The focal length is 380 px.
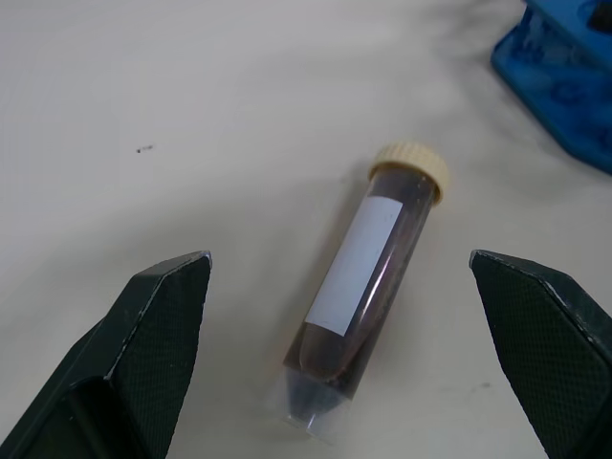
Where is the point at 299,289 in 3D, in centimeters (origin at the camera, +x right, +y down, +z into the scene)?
(-0.2, 2.5, 16.0)

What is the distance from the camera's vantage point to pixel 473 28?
0.246m

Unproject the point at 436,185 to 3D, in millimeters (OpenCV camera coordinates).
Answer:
(55, -20, 159)

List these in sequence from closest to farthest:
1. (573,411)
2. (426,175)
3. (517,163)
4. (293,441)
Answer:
(573,411), (293,441), (426,175), (517,163)

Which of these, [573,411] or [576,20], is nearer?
[573,411]

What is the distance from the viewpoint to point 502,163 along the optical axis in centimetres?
18.9

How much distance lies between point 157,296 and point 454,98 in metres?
0.205

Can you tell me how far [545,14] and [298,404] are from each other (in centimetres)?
21.0

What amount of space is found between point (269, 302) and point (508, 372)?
9.5cm

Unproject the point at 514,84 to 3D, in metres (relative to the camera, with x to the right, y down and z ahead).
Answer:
(0.117, -0.082, 0.208)

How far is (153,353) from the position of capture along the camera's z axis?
67mm

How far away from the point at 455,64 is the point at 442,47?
1.8 cm

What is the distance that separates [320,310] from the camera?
5.39 inches

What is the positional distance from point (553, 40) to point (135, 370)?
235mm

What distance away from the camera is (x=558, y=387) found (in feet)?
0.221

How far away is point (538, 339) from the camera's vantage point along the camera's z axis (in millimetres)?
73

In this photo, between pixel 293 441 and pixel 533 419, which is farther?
pixel 293 441

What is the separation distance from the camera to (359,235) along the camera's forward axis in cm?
14.8

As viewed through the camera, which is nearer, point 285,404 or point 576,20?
point 285,404

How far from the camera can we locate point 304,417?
126 mm

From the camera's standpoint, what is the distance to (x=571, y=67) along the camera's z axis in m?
0.185

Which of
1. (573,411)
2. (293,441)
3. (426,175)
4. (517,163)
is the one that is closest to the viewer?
(573,411)

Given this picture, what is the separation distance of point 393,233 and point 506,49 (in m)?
0.153
